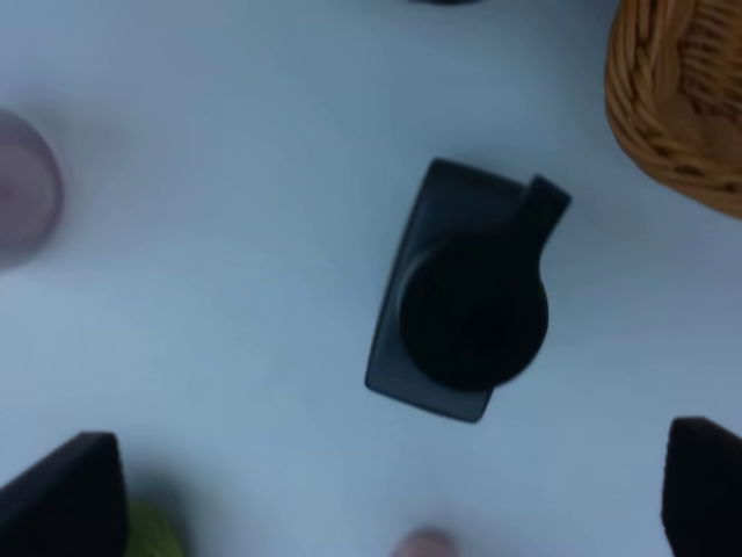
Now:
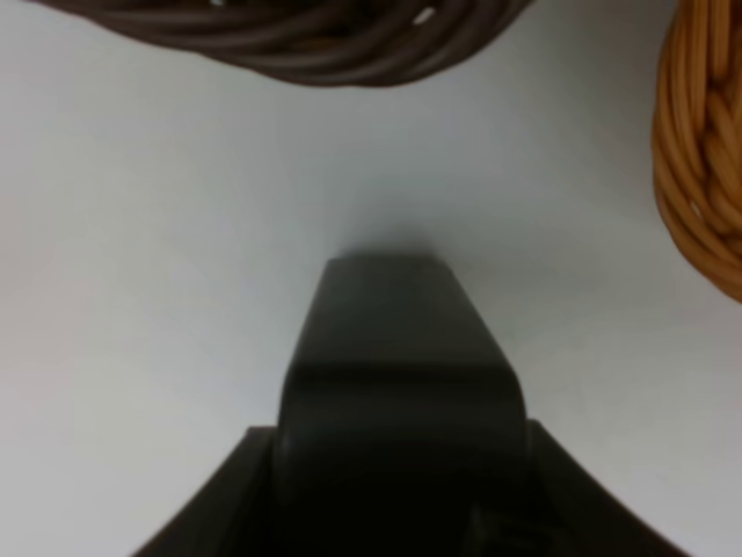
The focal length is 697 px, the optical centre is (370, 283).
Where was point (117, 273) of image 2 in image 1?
[251, 172]
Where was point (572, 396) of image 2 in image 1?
[557, 287]
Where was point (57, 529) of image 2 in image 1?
[188, 350]
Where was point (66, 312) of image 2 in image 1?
[215, 196]
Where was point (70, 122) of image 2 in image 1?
[233, 68]
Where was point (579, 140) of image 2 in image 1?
[571, 105]
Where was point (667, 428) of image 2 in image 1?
[625, 318]
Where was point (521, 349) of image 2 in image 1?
hidden
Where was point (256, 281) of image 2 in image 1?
[343, 185]
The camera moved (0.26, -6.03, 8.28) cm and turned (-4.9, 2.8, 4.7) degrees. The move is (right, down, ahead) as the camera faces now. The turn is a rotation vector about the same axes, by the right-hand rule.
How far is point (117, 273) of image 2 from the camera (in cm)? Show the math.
In image 1: (251, 172)
Lens distortion: small
Without the rotation = (251, 172) rotated by (4.9, -2.8, -4.7) degrees = (202, 120)
Disparity in y = 120 - 273 = -153 px
Pixels from centre = 120 - 283 = -163 px
Depth = (focal length × move down - pixels from centre × move ahead) / disparity = (697 × (-6.03) - (-163) × 8.28) / (-153) = (-4202.91 - (-1349.64)) / (-153) = -2853.27 / (-153) = 18.6 cm
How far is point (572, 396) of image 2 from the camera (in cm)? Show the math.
In image 1: (557, 287)
Lens distortion: small
Without the rotation = (557, 287) rotated by (4.9, -2.8, -4.7) degrees = (519, 214)
Disparity in y = 214 - 396 = -182 px
Pixels from centre = 214 - 283 = -69 px
Depth = (focal length × move down - pixels from centre × move ahead) / disparity = (697 × (-6.03) - (-69) × 8.28) / (-182) = (-4202.91 - (-571.32)) / (-182) = -3631.59 / (-182) = 20.0 cm
